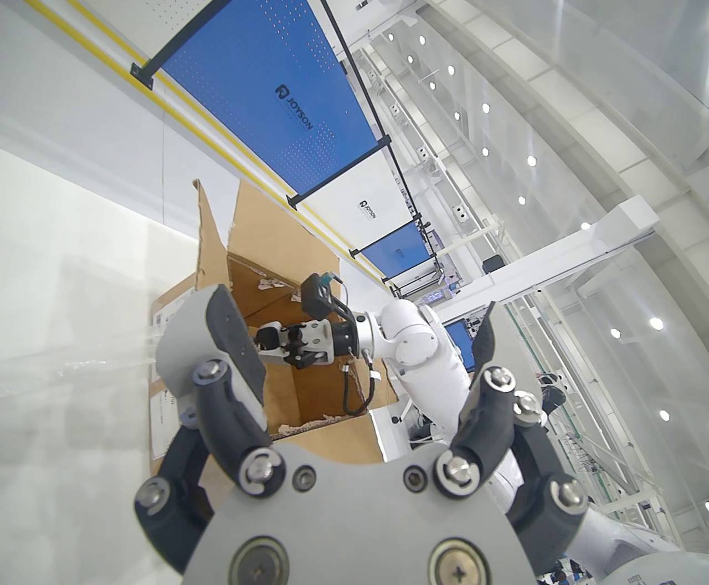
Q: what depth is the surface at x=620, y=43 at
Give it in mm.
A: Around 3200mm.
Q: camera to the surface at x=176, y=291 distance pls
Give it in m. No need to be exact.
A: Around 0.36m.
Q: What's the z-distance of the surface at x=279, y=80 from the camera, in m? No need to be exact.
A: Around 1.79m.
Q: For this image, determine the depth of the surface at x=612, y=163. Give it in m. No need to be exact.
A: Around 4.17m.
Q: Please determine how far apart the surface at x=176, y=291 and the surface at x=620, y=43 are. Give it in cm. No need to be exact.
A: Around 611cm.
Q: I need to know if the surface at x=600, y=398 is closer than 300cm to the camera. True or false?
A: False.
